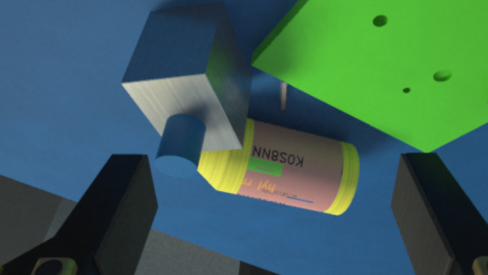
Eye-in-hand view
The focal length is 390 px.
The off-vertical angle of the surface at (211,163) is 47°.
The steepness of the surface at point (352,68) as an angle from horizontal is 0°.
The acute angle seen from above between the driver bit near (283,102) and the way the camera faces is 7°.
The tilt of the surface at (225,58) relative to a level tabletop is 90°.
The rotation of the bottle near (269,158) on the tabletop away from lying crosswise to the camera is 15°.
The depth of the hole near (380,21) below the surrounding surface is 0.6 centimetres.
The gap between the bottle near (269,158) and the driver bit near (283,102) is 1.7 centimetres.
